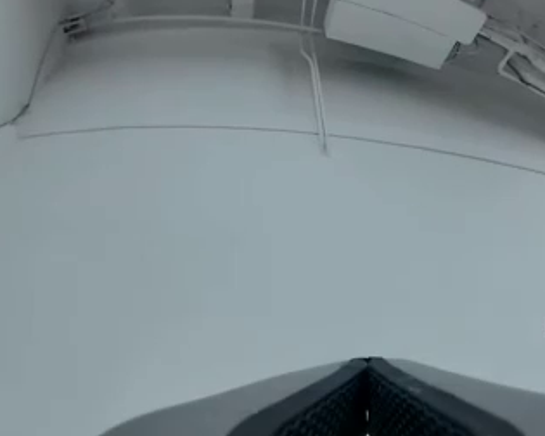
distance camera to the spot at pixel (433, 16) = 46.5 inches
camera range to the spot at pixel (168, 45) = 63.0 inches
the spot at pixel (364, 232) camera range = 38.8 inches
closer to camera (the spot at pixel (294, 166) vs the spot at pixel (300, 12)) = the spot at pixel (294, 166)
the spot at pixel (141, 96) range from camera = 53.3 inches
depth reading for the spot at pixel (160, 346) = 30.7 inches
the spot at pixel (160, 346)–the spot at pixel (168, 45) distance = 68.4 inches
